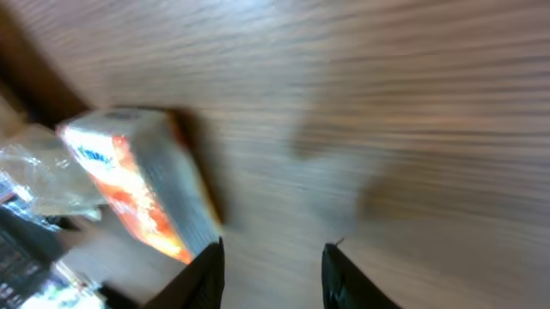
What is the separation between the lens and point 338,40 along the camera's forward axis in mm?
72

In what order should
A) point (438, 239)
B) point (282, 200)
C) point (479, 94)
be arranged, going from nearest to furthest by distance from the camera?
point (479, 94)
point (438, 239)
point (282, 200)

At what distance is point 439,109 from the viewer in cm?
7.0

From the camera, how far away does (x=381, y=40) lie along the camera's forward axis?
68 mm

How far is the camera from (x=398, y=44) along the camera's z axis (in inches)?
2.61

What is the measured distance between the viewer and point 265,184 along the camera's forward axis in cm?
11.8

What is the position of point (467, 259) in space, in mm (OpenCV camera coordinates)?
(64, 35, 91)

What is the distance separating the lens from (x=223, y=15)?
84mm

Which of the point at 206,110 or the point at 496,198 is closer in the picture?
the point at 496,198

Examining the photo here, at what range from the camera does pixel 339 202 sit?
4.08 inches

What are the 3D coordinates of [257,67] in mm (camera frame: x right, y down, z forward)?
(-5, -27, 88)

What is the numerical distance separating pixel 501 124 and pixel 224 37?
0.258ft

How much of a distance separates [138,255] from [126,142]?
0.20 meters

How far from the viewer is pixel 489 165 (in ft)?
0.23

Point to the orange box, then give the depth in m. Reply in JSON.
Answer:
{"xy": [138, 181], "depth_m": 0.109}

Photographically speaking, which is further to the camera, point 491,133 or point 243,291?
point 243,291

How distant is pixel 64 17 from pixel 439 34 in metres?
0.14

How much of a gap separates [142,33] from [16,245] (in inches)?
22.45
